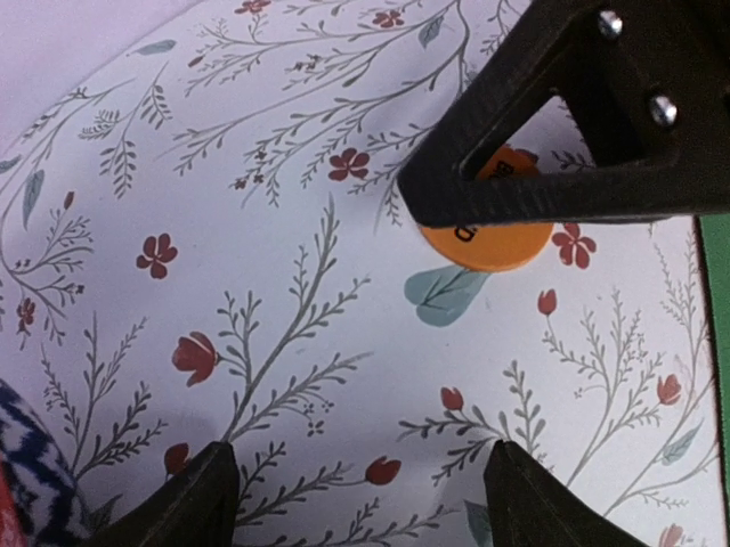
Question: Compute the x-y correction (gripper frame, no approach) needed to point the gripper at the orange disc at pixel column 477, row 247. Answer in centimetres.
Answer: Move 3.5 cm right and 4.3 cm up.

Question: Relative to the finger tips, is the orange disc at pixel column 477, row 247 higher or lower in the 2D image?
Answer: In the 2D image, the orange disc at pixel column 477, row 247 appears higher than the finger tips.

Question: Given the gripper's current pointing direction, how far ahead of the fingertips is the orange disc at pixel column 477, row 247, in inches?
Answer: Estimated 1.7 in.

